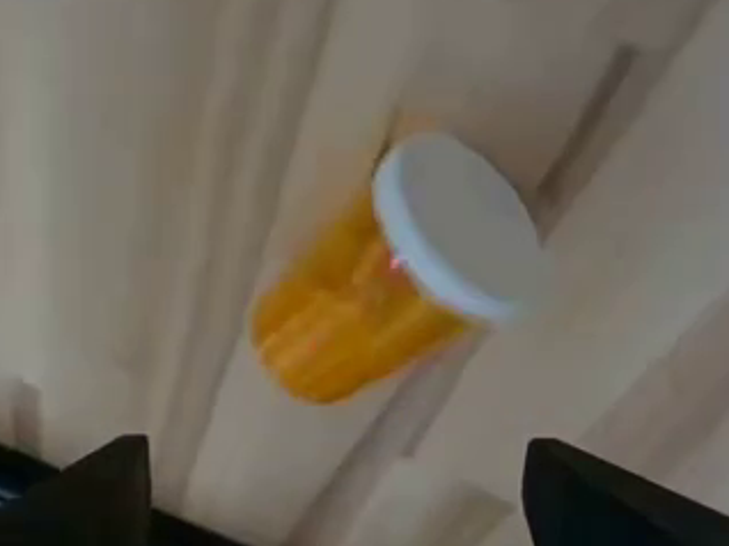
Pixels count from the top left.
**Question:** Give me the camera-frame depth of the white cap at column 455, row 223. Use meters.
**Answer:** 0.161 meters or so.

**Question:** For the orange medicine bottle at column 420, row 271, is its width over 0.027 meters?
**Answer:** Yes.

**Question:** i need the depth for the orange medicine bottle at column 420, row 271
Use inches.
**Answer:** 6.1 inches from the camera.

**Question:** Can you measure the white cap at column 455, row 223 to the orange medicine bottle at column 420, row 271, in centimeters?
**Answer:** They're about 1.5 centimeters apart.

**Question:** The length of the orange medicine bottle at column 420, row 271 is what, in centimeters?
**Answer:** Around 8.0 centimeters long.

